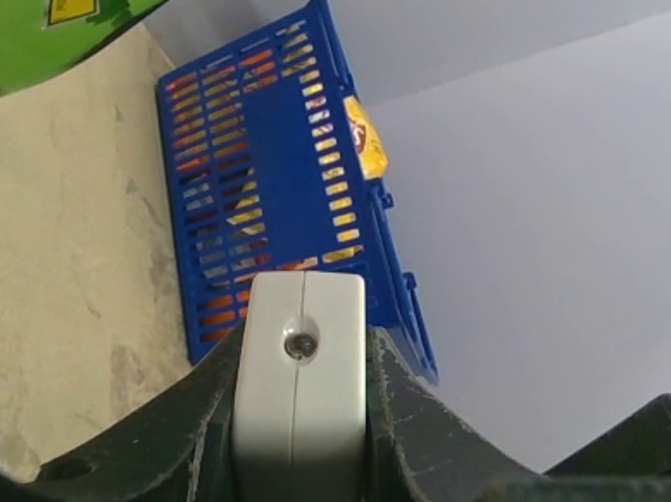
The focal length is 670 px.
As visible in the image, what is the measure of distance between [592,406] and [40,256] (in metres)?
0.630

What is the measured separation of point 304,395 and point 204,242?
562 mm

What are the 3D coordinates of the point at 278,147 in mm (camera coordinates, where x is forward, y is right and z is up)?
(656, -55, 101)

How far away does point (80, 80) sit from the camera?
0.555 m

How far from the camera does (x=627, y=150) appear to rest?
890mm

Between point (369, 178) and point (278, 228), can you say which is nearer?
point (278, 228)

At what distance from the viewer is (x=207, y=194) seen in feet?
2.192

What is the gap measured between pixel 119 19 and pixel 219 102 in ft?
1.258

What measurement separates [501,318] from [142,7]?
2.096 ft

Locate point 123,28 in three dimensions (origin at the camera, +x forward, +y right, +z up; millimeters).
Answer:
(325, -103, 109)

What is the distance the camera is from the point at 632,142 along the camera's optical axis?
0.893 meters

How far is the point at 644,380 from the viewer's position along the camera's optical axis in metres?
0.781

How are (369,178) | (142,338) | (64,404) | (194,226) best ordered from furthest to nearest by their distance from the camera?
1. (369,178)
2. (194,226)
3. (142,338)
4. (64,404)

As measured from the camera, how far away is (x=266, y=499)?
0.111 metres

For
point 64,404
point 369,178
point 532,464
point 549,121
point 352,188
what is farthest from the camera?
point 549,121

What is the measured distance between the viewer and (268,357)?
109 mm

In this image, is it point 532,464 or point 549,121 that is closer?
point 532,464

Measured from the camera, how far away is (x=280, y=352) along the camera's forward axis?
0.110 m

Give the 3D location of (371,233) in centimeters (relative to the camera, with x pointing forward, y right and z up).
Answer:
(59.2, 3.2, 1.6)

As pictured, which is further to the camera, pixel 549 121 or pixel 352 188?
pixel 549 121

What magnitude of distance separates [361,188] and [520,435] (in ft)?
1.251

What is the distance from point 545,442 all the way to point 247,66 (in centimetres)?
54.2

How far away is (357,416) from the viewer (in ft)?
0.344
